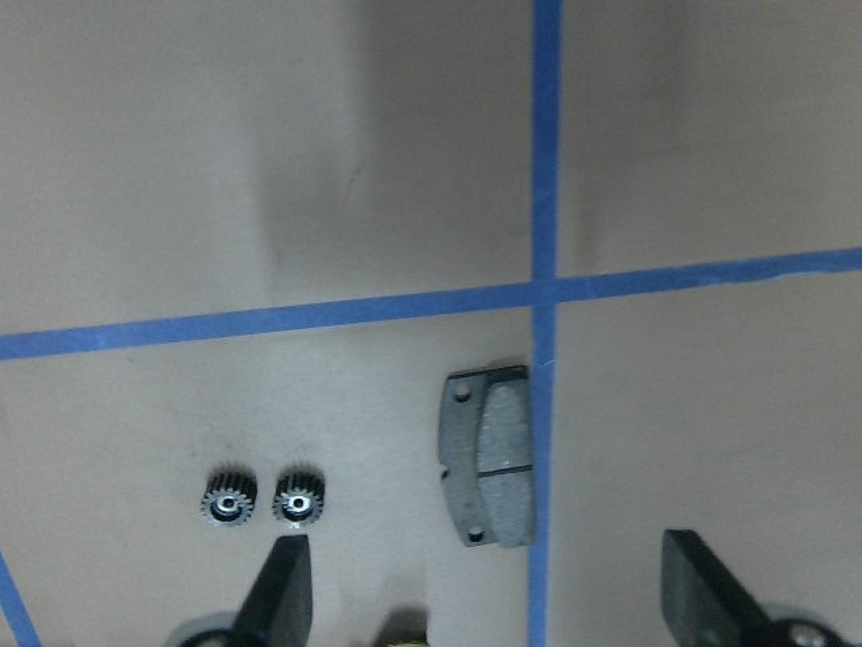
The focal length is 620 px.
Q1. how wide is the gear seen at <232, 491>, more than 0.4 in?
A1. Yes.

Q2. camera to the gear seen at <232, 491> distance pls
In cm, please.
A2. 25.8 cm.

